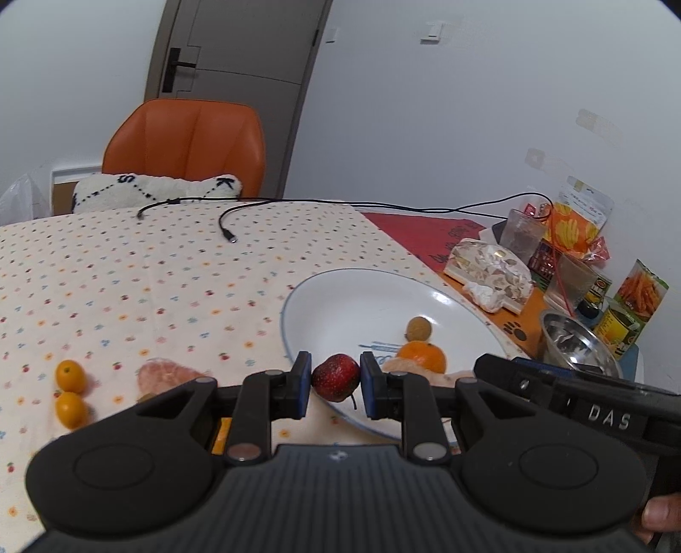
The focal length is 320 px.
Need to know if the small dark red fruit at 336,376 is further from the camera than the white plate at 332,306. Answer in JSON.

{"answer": false}

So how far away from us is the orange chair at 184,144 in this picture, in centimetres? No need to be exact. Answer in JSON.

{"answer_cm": 77}

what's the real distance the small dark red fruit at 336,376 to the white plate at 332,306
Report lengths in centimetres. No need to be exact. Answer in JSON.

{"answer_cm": 16}

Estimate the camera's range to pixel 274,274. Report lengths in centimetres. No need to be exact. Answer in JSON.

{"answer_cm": 35}

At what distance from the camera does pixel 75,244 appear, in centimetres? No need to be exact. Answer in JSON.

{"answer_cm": 30}

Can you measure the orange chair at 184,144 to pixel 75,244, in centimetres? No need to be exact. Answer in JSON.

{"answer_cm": 59}

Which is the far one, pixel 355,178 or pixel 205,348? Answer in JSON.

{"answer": "pixel 355,178"}

